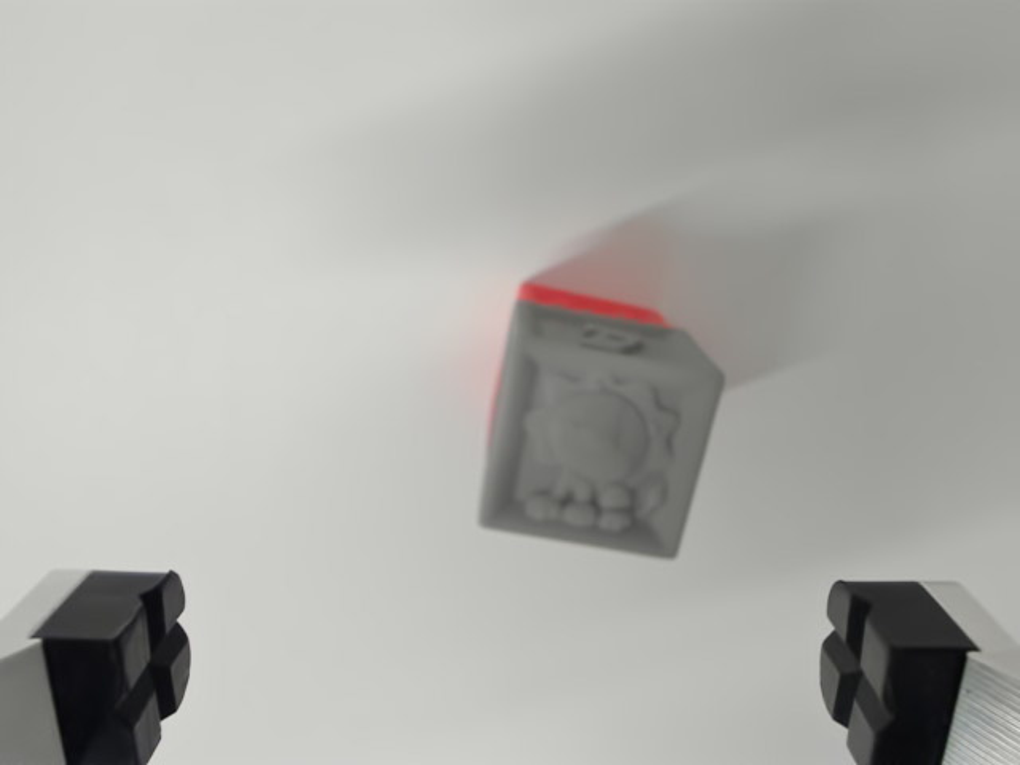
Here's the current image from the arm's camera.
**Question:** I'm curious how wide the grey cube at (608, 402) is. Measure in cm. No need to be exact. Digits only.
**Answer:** 6

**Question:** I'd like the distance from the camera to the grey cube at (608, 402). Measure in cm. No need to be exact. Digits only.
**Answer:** 21

